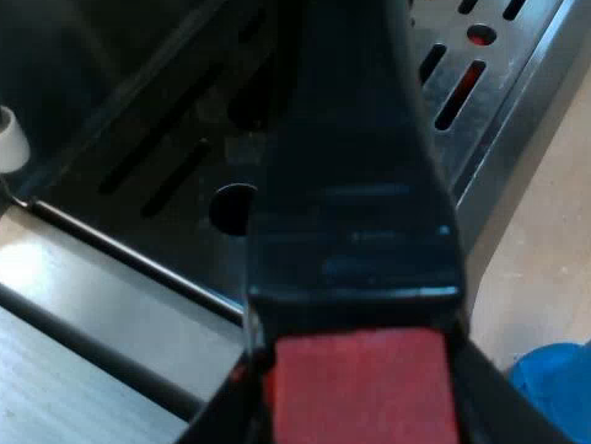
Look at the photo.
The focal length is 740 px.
Input: what is the distance from camera to the slotted drip tray seen at x=501, y=58 minus the distance to the handle seen at x=347, y=156
Output: Depth difference is 172 mm.
Input: Which one is closer up, the spot at pixel x=329, y=308 or the spot at pixel x=118, y=411?
Output: That's the spot at pixel x=329, y=308.
Input: Estimate the camera's range to the spot at pixel x=43, y=19.
Output: Estimated at 208 mm.
Input: How long would a straight line from the spot at pixel x=118, y=411 to the slotted drip tray seen at x=501, y=58 be?
Output: 178 mm
